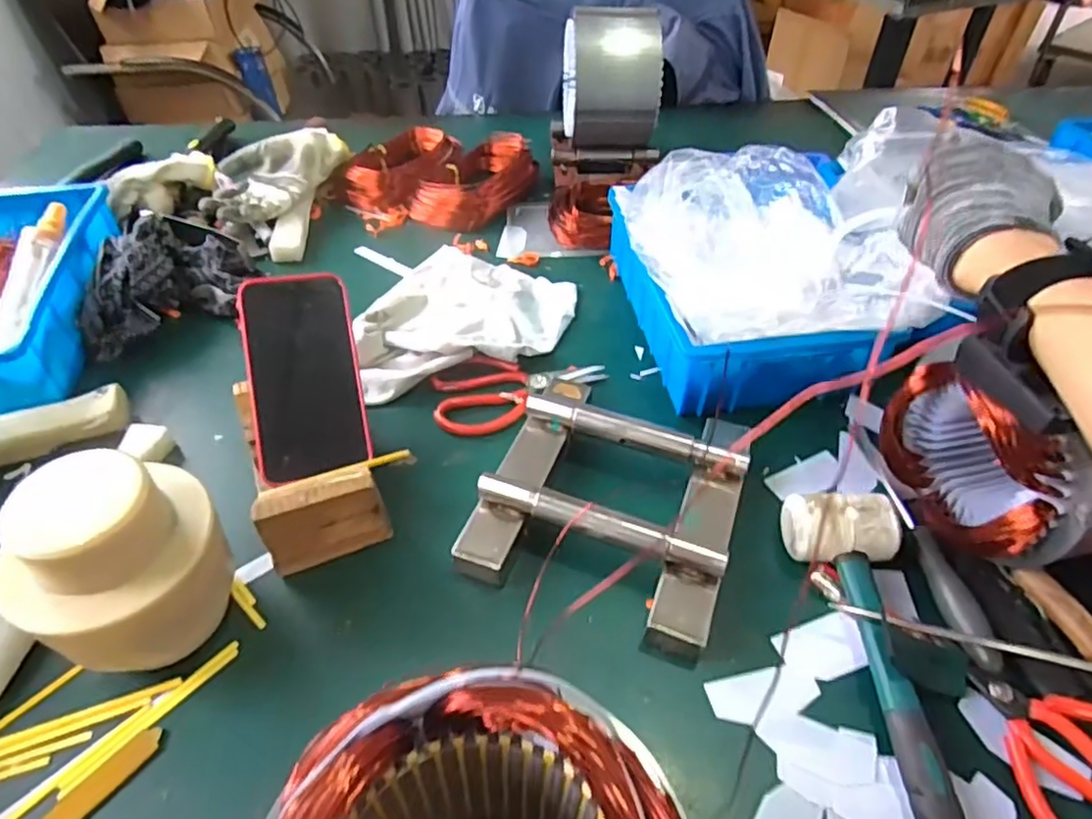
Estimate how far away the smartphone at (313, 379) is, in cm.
50.5
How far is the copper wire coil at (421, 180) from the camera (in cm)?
85.5
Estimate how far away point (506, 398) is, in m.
0.586
